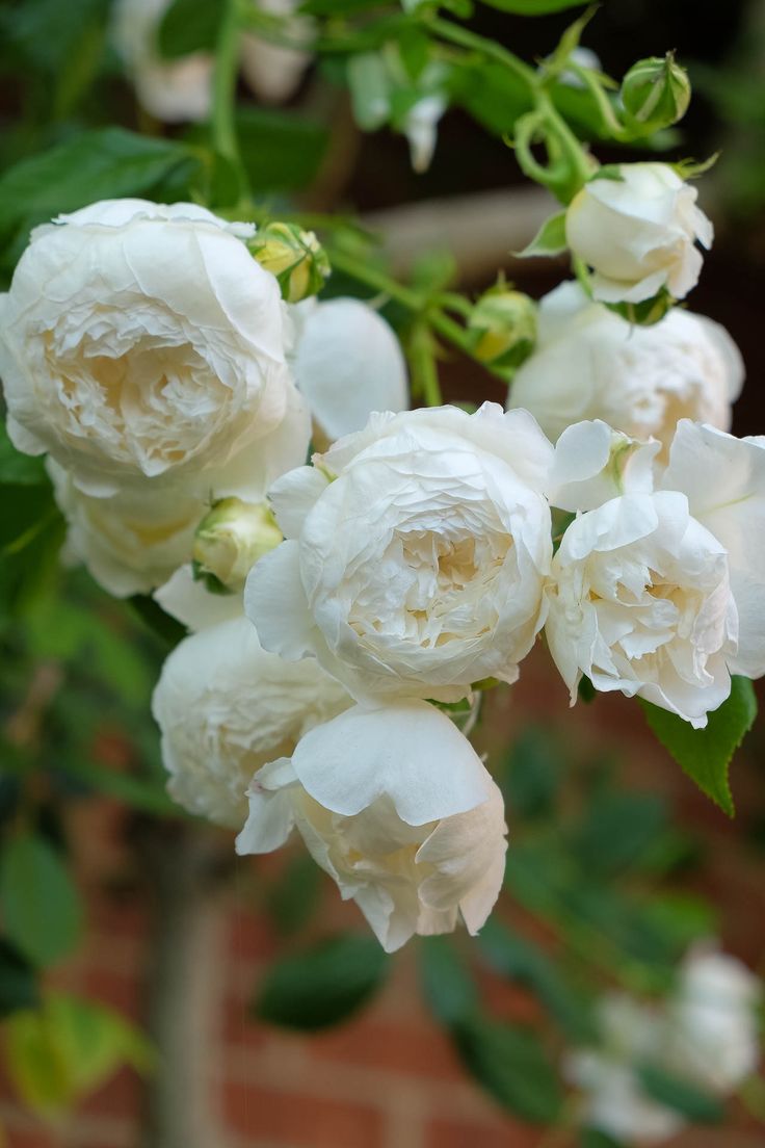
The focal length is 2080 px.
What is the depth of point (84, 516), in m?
0.540
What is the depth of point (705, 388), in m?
0.538
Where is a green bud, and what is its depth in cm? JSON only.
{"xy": [232, 542], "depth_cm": 49.9}
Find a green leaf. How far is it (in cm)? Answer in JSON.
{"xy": [322, 983], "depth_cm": 88.4}
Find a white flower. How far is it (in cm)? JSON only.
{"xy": [411, 554], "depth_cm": 47.1}
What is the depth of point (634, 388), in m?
0.531
